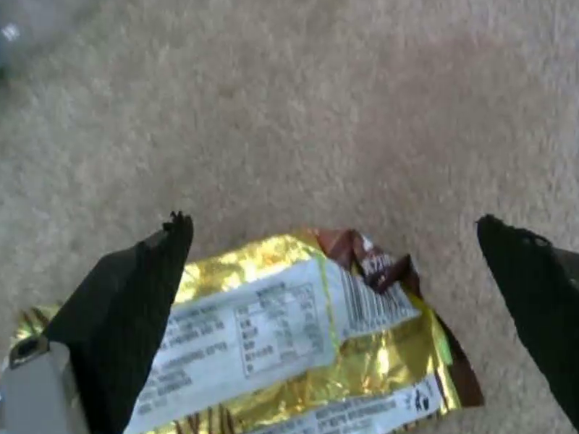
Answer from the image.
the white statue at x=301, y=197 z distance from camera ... no white statue in this image
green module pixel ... not in the image
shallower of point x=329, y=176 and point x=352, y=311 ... point x=352, y=311
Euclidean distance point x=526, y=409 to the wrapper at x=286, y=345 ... 0.11 meters
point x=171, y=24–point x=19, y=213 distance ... 0.09 meters
